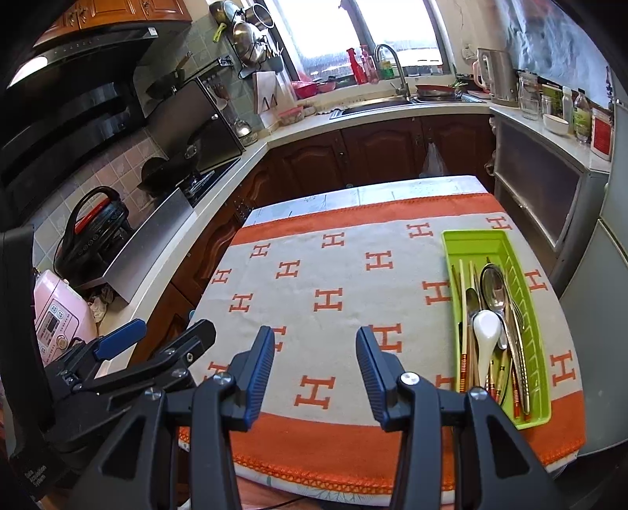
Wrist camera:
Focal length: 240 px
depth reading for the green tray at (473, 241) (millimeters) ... 326
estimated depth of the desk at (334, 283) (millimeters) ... 401
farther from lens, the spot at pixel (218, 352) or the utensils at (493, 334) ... spot at pixel (218, 352)
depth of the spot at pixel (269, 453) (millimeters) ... 232
